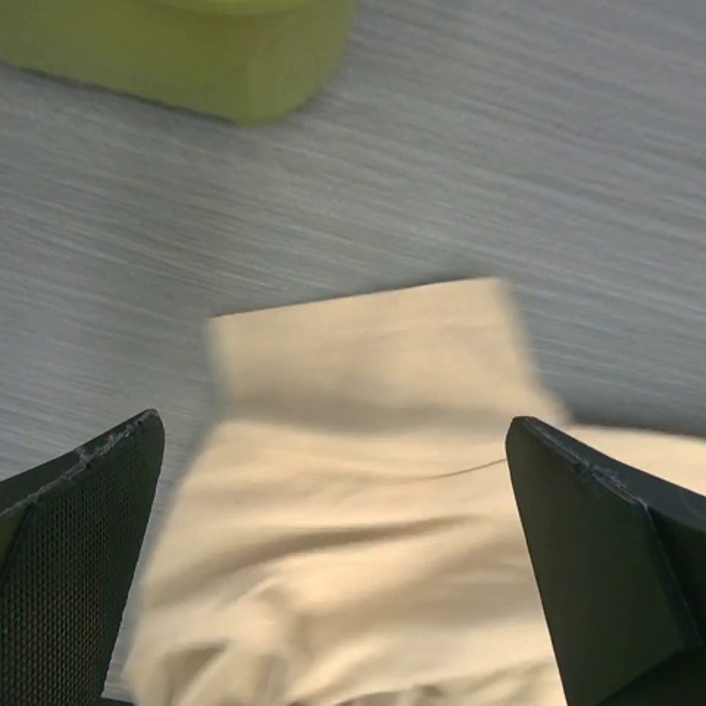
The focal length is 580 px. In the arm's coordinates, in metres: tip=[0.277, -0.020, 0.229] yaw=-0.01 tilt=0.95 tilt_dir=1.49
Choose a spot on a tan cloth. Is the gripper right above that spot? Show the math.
Tan cloth: pixel (340, 562)
Where the gripper would land: (305, 408)
Gap right in the image: about 0.022 m
Gap up in the image: about -0.095 m
Image right, in the arm's axes = (cos(yaw), sin(yaw)) = (cos(-0.01), sin(-0.01)) = (1.000, -0.010)
Image up, in the arm's axes = (-sin(yaw), cos(yaw)) = (0.010, 1.000)
Move = gap right * image right + gap up * image up = 0.022 * (1.000, -0.010) + (-0.095) * (0.010, 1.000) = (0.021, -0.095) m
Target = tip + move = (0.277, -0.020) + (0.021, -0.095) = (0.298, -0.115) m
Distance to move = sqrt(0.021^2 + (-0.095)^2) = 0.097 m
Lined up (within 0.02 m)? 0.097 >= 0.02, so no
